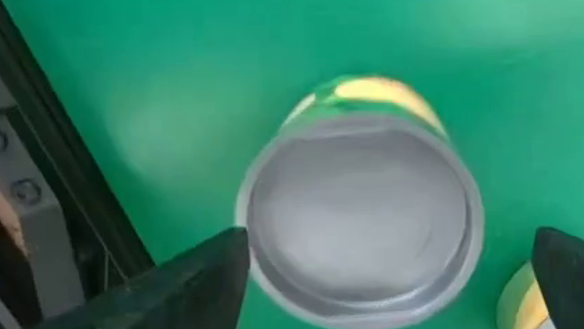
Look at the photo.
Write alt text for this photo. A grey-ended round container on a green surface, seen between two dark gripper fingers.
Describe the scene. A camera looks down on a bright green surface holding a round container with a grey end and a green and yellow side. Part of another yellowish object shows at the lower right, near a dark gripper finger, and a second dark finger is at the lower left. Grey metal parts with bolts and a dark edge run along the left side.
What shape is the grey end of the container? It is round, with a raised rim.
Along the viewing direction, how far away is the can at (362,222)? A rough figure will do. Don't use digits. One hundred twenty-three millimetres
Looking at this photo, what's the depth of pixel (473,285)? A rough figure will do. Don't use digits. One hundred ninety-two millimetres
